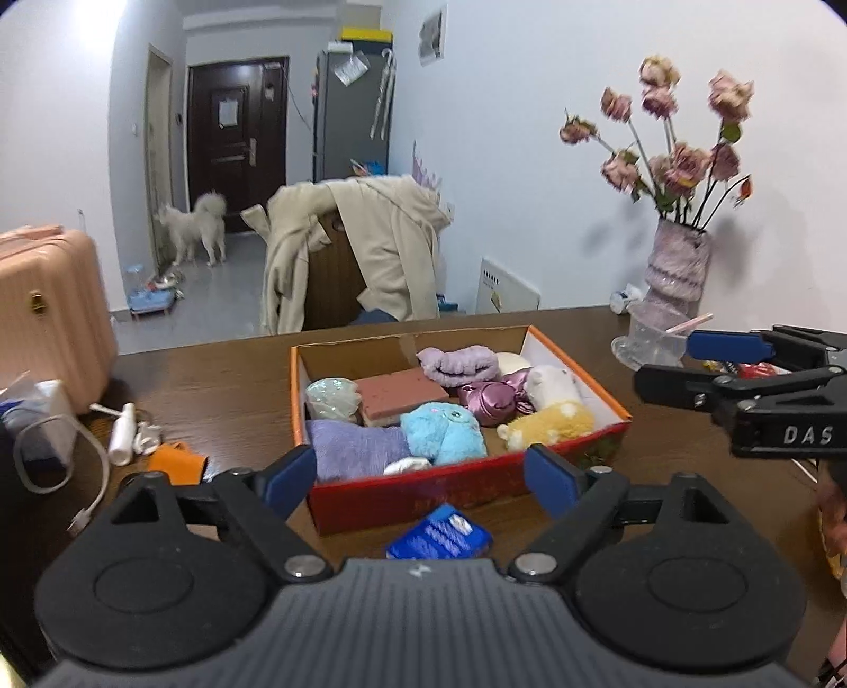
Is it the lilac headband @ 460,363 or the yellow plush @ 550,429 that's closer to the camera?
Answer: yellow plush
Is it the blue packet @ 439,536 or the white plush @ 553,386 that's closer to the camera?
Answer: blue packet
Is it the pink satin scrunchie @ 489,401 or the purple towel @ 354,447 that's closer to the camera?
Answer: purple towel
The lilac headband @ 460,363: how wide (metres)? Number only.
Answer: 0.045
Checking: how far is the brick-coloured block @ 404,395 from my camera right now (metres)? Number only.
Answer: 0.444
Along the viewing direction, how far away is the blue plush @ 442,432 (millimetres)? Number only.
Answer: 389
